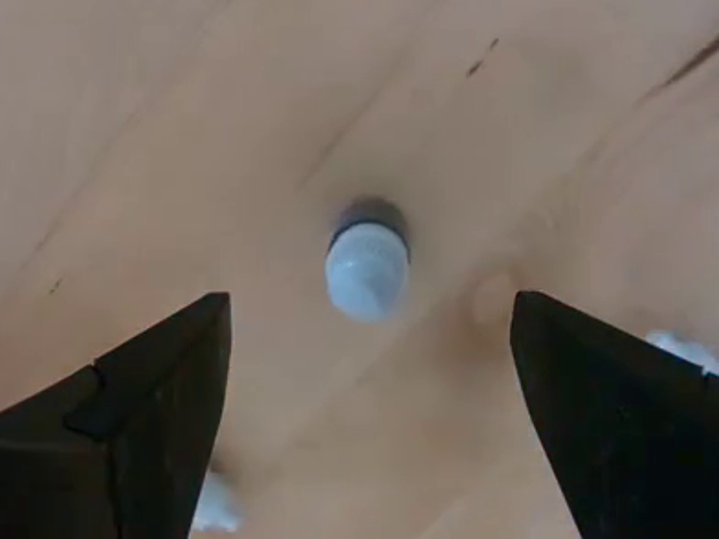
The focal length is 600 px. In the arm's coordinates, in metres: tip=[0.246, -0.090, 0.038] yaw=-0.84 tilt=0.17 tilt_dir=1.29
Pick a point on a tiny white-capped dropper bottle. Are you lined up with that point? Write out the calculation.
Tiny white-capped dropper bottle: pixel (367, 263)
Going straight down, the gripper lands at: (354, 295)
Offset right in the picture ≈ 0.003 m
Offset up in the picture ≈ 0.007 m
Picture right, in the arm's axes = (cos(yaw), sin(yaw)) = (cos(-0.84), sin(-0.84)) = (0.667, -0.745)
Picture up, in the arm's axes = (-sin(yaw), cos(yaw)) = (0.745, 0.667)
Move = offset right × picture right + offset up × picture up = 0.003 × (0.667, -0.745) + 0.007 × (0.745, 0.667) = (0.007, 0.002) m
New position = tip + move = (0.246, -0.090) + (0.007, 0.002) = (0.253, -0.088) m
Distance to move = √(0.007² + 0.002²) = 0.007 m
Lined up (within 0.02 m)? 0.007 < 0.02, so yes
